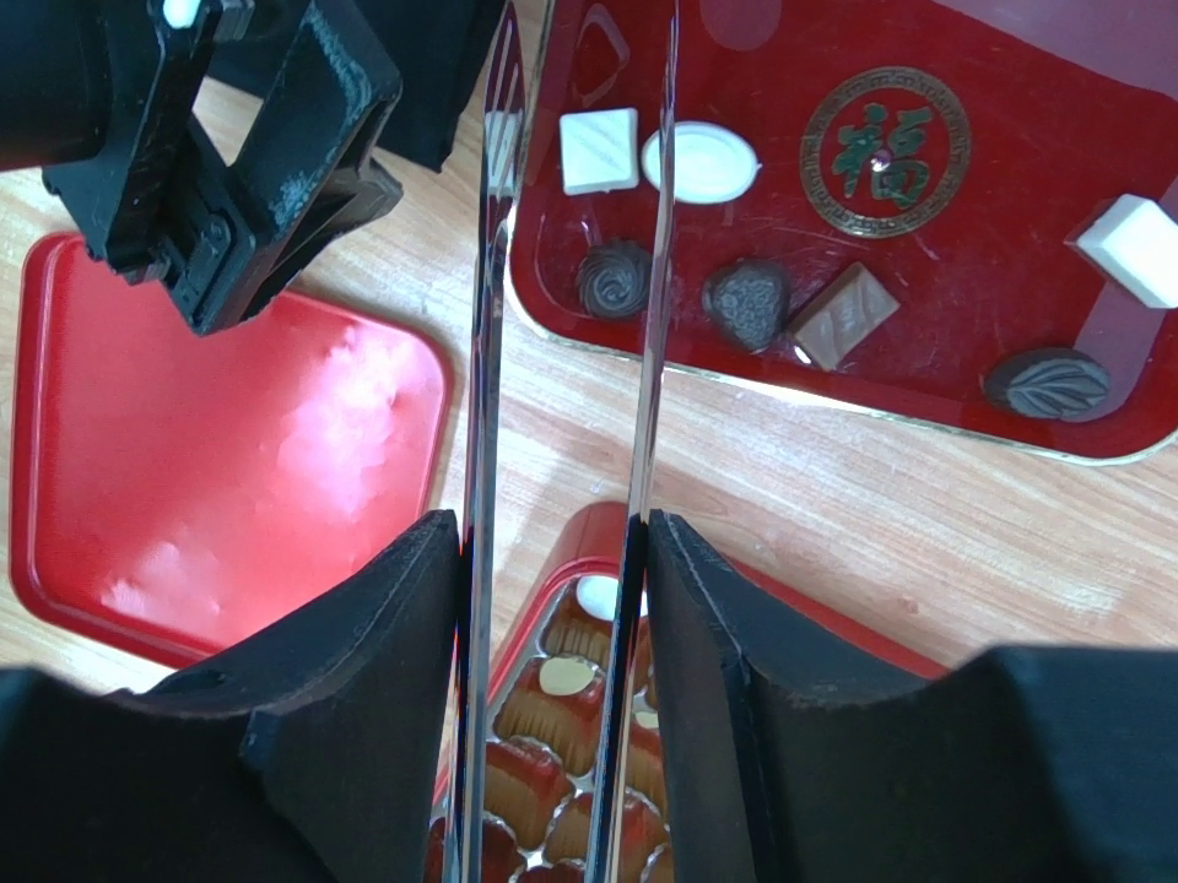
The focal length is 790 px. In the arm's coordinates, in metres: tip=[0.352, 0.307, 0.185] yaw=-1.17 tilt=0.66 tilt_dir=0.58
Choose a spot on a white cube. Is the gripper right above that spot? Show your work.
White cube: at (1140, 247)
Spot straight below the gripper: (610, 385)
Gap right in the image ~ 0.172 m
Gap up in the image ~ 0.051 m
Image right, in the arm's axes = (cos(yaw), sin(yaw)) = (cos(-1.17), sin(-1.17)) = (0.390, -0.921)
Image up, in the arm's axes = (-sin(yaw), cos(yaw)) = (0.921, 0.390)
Move = gap right * image right + gap up * image up = 0.172 * (0.390, -0.921) + 0.051 * (0.921, 0.390) = (0.114, -0.139) m
New position = tip + move = (0.352, 0.307) + (0.114, -0.139) = (0.466, 0.168) m
Distance to move = sqrt(0.114**2 + (-0.139)**2) = 0.180 m
Lined up (within 0.02 m)? 0.180 >= 0.02, so no
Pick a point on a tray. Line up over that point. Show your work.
Tray: at (1102, 99)
Spot straight below the gripper: (610, 385)
Gap right in the image ~ 0.161 m
Gap up in the image ~ 0.097 m
Image right, in the arm's axes = (cos(yaw), sin(yaw)) = (cos(-1.17), sin(-1.17)) = (0.390, -0.921)
Image up, in the arm's axes = (-sin(yaw), cos(yaw)) = (0.921, 0.390)
Move = gap right * image right + gap up * image up = 0.161 * (0.390, -0.921) + 0.097 * (0.921, 0.390) = (0.152, -0.110) m
New position = tip + move = (0.352, 0.307) + (0.152, -0.110) = (0.504, 0.197) m
Distance to move = sqrt(0.152**2 + (-0.110)**2) = 0.188 m
Lined up before moving (within 0.02 m)? 0.188 >= 0.02, so no
